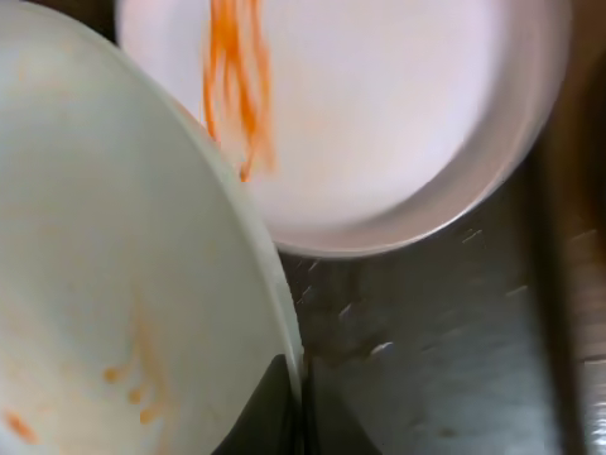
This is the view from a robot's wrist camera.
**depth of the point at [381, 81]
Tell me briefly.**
Along the camera's viewing axis, the point at [381, 81] is 20.5 centimeters out.

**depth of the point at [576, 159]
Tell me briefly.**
Along the camera's viewing axis, the point at [576, 159] is 20.9 centimeters out.

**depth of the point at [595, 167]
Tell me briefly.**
Along the camera's viewing axis, the point at [595, 167] is 20.9 centimeters out.

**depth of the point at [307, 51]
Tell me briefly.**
Along the camera's viewing axis, the point at [307, 51] is 20.3 centimeters out.

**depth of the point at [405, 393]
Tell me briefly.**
Along the camera's viewing axis, the point at [405, 393] is 20.1 centimeters out.

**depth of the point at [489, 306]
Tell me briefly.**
Along the camera's viewing axis, the point at [489, 306] is 20.5 centimeters out.

